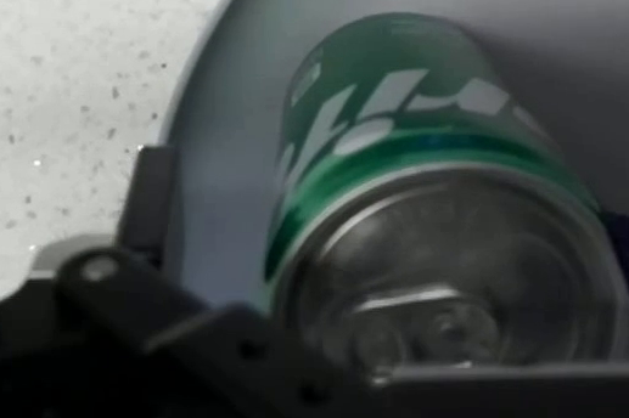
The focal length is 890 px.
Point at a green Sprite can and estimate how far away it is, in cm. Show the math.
Position in the image: (443, 266)
Opposite edges: (279, 203), (578, 180)
Apparent span = √((578 − 279)² + (203 − 180)²) = 300 px
Actual span ≈ 4.7 cm
Depth = focal length × actual span / apparent span = 890 × 4.7 / 300 = 13.9 cm
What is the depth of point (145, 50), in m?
0.232
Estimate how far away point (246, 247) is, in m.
0.243
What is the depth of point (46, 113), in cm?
23.7
